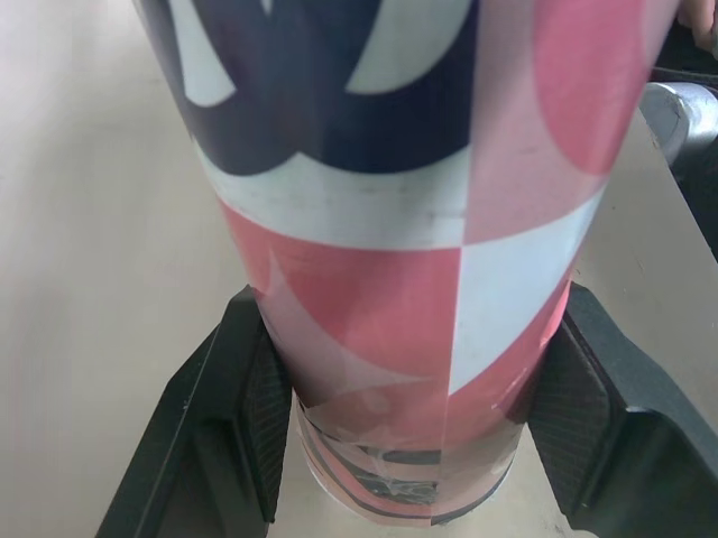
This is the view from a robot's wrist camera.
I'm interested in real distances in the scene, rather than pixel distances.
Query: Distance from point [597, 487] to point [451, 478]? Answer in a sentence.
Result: Measured point to point, point [451, 478] and point [597, 487] are 23 mm apart.
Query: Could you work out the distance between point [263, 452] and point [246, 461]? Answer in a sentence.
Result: Point [263, 452] and point [246, 461] sit about 4 mm from each other.
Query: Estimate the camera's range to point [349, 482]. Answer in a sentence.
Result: By my estimate, point [349, 482] is 80 mm from the camera.
